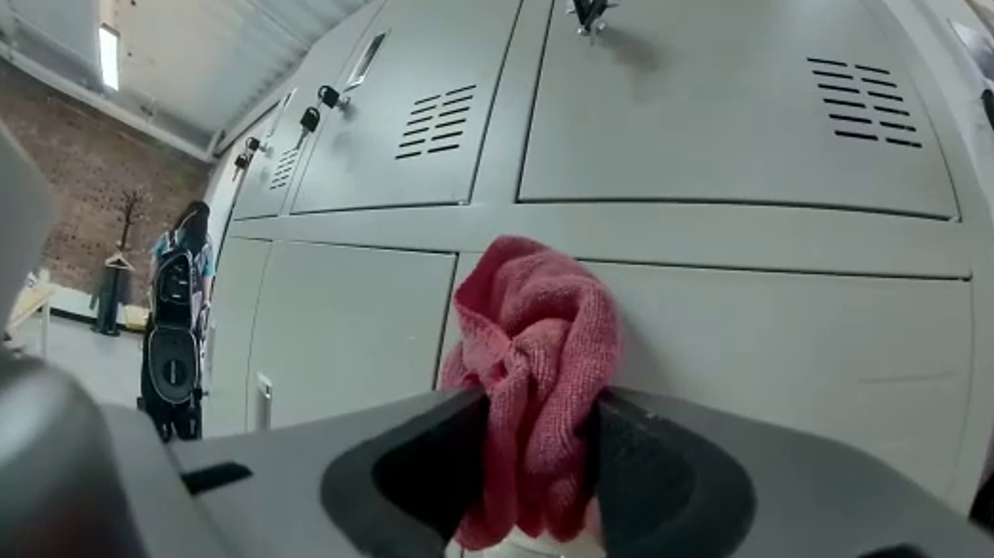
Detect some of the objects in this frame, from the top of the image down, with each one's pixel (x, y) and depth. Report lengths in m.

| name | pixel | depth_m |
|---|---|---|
| white metal locker | [339, 330] | 0.185 |
| pink cloth | [539, 332] | 0.079 |

